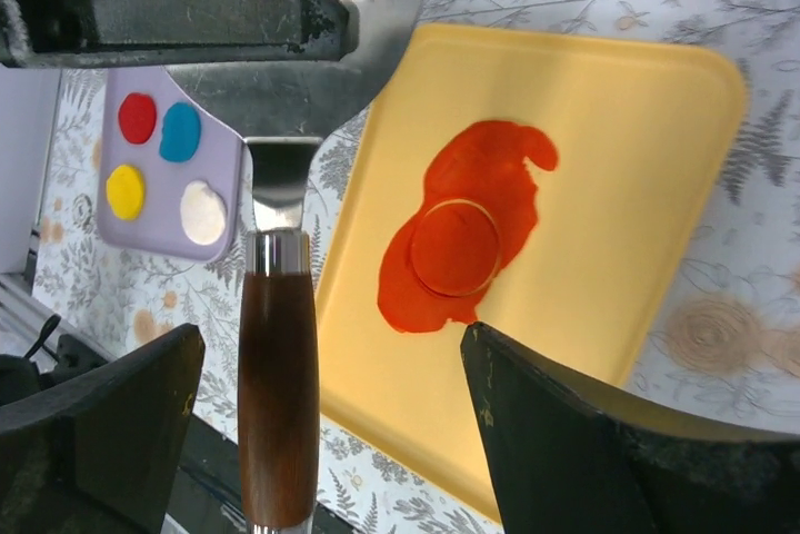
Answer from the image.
To move the yellow rectangular plastic tray near x=636, y=105 away from the middle of the image, do I slide it right or left?
Answer:
right
If I poke the yellow rectangular plastic tray near x=636, y=105 on its left side, will it slide toward the centre of the photo?
Answer:
no
